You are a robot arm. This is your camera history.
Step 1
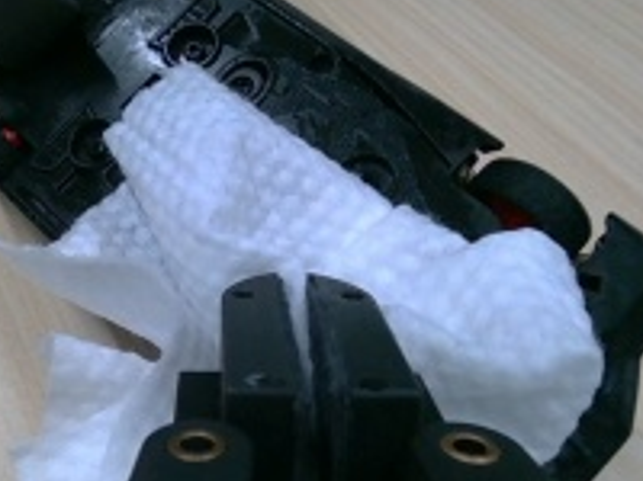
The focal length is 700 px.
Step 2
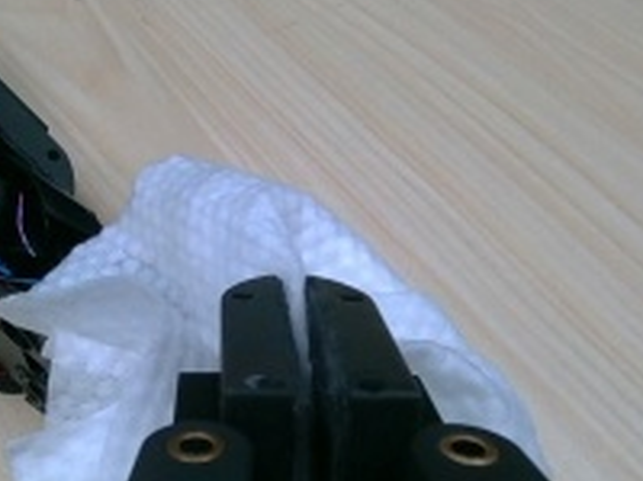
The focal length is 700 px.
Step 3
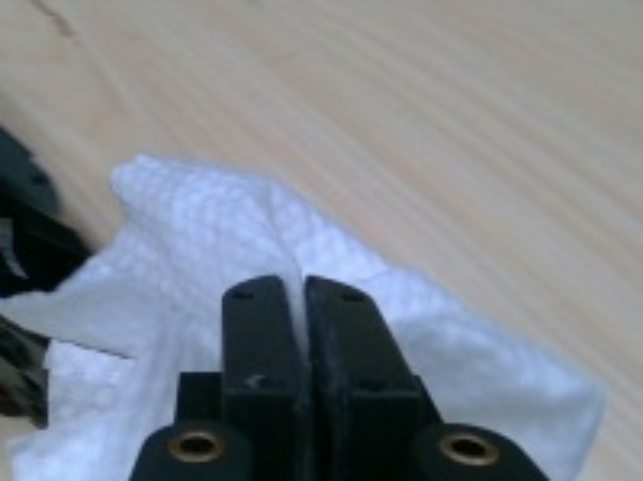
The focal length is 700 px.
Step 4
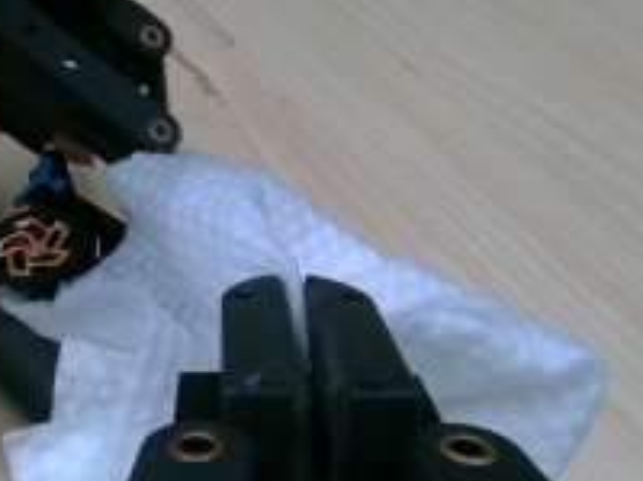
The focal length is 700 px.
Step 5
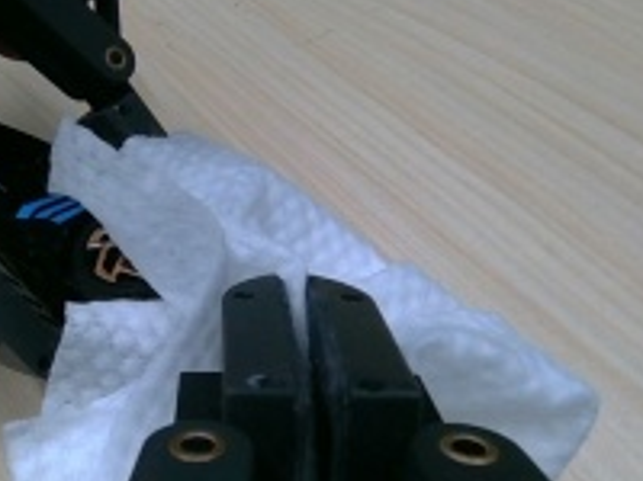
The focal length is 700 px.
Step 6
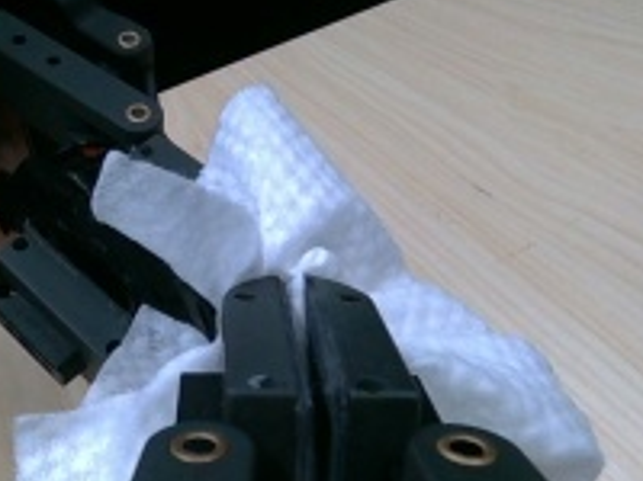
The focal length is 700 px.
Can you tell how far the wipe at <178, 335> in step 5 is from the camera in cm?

11.1 cm.

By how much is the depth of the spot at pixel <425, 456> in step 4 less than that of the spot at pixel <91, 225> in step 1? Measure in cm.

6.3 cm.

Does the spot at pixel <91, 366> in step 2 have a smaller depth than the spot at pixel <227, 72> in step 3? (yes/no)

Yes.

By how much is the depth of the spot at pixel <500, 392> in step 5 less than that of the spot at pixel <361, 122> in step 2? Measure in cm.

16.6 cm.

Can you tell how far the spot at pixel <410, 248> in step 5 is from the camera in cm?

20.9 cm.

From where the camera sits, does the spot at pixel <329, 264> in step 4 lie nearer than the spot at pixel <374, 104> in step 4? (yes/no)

Yes.

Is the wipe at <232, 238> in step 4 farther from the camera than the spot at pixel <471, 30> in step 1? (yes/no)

No.

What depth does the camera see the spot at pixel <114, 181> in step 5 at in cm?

13.0 cm.

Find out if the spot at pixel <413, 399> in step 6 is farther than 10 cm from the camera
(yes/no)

No.

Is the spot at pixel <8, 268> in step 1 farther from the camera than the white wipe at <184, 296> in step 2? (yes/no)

Yes.

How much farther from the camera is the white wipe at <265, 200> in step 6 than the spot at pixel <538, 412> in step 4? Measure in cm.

2.0 cm.

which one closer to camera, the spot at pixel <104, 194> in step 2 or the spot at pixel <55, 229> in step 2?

The spot at pixel <55, 229> in step 2.

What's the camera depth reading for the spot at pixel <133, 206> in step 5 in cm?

12.3 cm.

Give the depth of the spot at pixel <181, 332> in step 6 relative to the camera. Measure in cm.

11.5 cm.

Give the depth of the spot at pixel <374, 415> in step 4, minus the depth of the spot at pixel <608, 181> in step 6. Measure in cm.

-26.5 cm.

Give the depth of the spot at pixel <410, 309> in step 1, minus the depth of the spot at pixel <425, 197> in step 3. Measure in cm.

-14.7 cm.

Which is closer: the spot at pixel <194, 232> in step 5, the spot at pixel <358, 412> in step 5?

The spot at pixel <358, 412> in step 5.

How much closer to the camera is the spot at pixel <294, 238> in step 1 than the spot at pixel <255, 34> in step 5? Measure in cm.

17.4 cm.

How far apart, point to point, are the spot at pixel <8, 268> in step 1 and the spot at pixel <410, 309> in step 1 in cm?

9.5 cm.

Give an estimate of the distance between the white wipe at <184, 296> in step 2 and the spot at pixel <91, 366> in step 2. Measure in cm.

1.8 cm.

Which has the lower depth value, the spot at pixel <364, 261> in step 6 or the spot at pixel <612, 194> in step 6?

The spot at pixel <364, 261> in step 6.

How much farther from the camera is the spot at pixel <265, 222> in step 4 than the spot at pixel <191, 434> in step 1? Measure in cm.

4.9 cm.

